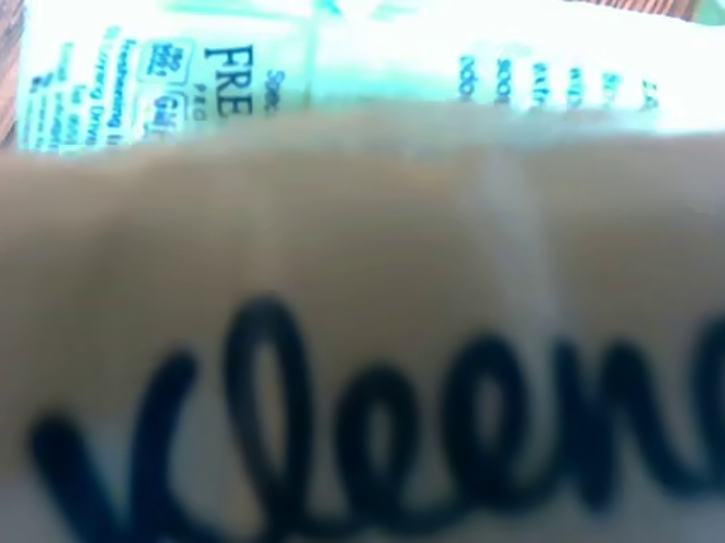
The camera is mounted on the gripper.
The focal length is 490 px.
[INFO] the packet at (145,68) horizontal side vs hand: left
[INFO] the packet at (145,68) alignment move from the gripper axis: 47 mm to the left, then 64 mm up
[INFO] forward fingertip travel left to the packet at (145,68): 68 mm
